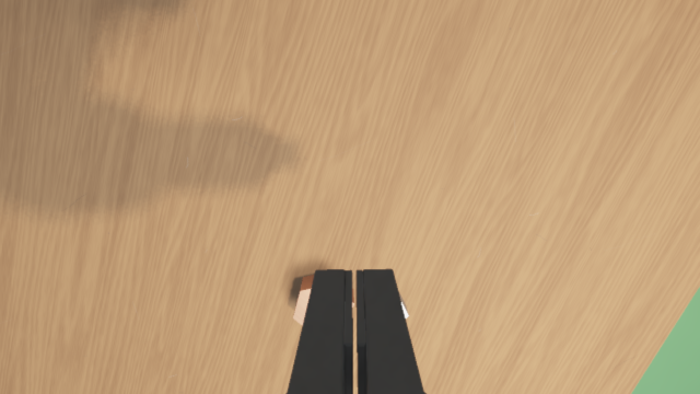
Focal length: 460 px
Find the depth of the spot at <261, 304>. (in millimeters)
343
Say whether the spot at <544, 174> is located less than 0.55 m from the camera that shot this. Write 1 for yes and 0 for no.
1
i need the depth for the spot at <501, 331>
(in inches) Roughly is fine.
14
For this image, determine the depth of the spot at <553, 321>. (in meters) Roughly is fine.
0.35
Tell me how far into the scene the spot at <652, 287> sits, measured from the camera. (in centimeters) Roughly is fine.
34
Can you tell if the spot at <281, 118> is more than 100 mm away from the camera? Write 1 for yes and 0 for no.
1
